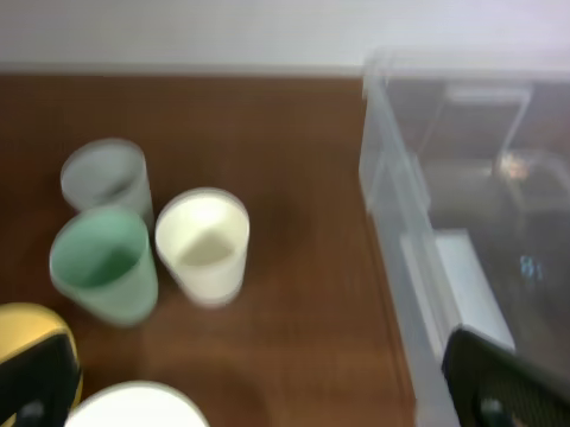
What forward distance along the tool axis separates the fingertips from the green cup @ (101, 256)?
229 millimeters
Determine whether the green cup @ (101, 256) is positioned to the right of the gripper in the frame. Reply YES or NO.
NO
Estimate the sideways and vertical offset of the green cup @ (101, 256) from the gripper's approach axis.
150 millimeters left and 118 millimeters down
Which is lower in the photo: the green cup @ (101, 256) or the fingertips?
the fingertips
